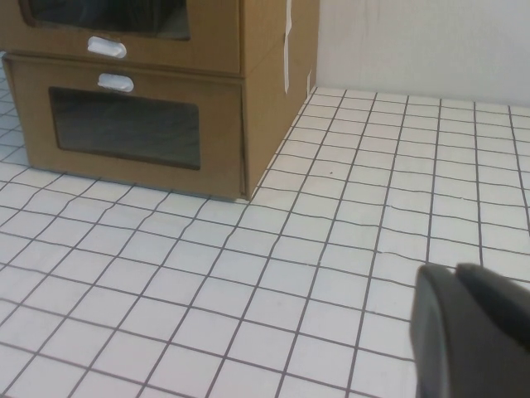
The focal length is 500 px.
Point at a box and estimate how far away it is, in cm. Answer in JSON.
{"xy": [161, 128], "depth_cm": 53.0}
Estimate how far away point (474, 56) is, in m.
0.726
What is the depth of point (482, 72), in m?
0.734
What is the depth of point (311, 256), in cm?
48.0
